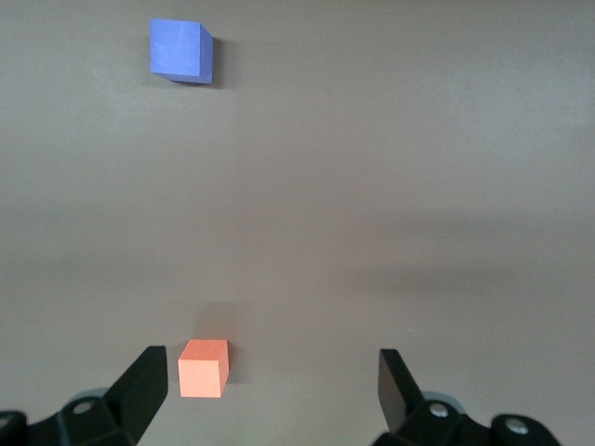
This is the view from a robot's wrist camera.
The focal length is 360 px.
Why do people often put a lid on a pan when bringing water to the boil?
A lid keeps heat and steam in, so the water boils sooner.
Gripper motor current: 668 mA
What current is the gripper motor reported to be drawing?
The gripper motor is reported to be drawing 668 mA.
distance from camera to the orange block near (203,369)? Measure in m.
0.528 m
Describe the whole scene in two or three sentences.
Two plain blocks, one blue and one orange, sit far apart on a smooth grey surface. The blue one is near the top of the view, and the orange one is near the bottom. Two black gripper fingers reach in from the lower corners.
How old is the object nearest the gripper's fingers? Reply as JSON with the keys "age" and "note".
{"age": null, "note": "The photo can't show how old the object is."}
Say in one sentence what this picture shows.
It shows a robot gripper's view of a grey surface with a blue block and an orange block on it.
